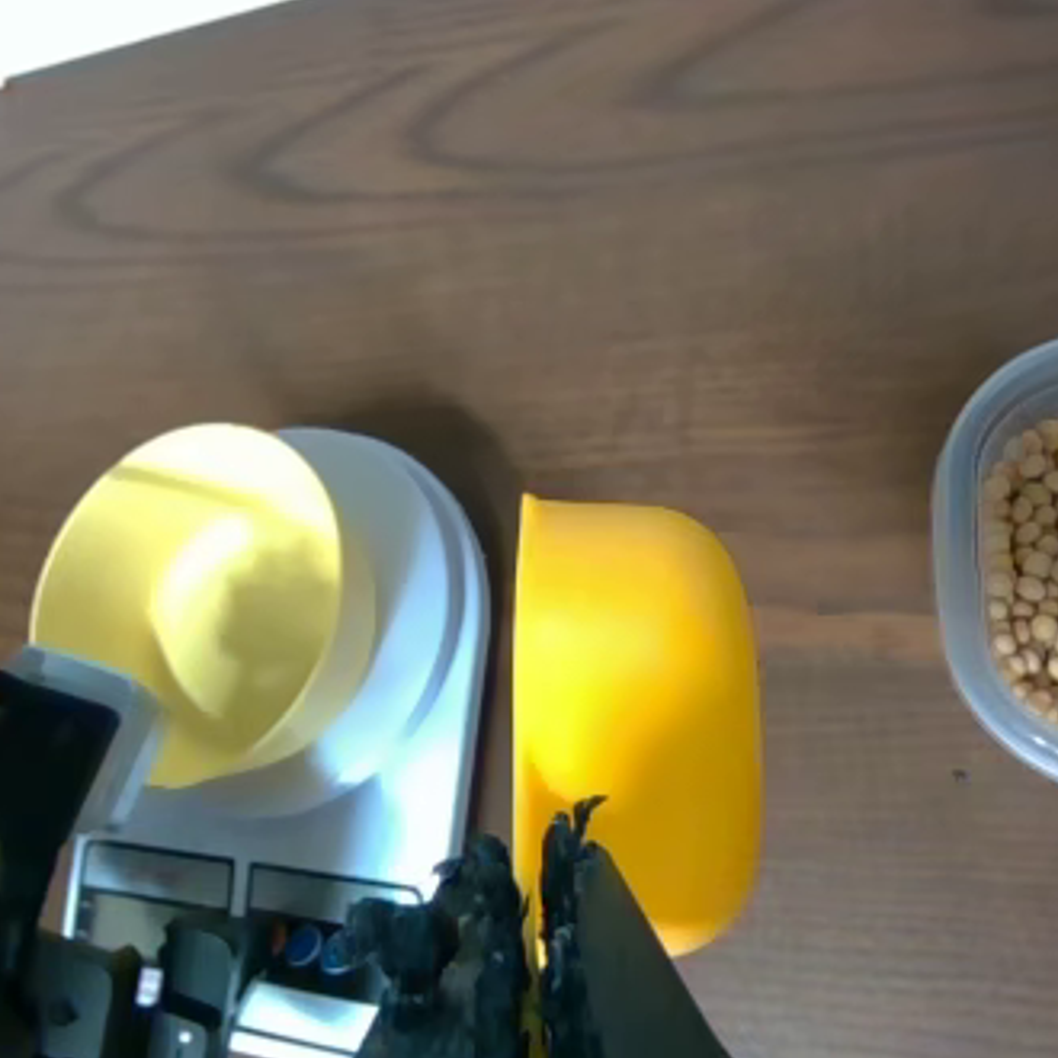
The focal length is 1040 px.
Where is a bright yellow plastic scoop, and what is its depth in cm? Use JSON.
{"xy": [633, 668], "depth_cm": 11.4}
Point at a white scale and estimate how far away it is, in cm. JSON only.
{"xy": [328, 828], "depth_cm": 35.2}
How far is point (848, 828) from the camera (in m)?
0.32
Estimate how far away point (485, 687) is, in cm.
37.2
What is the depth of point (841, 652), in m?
0.33
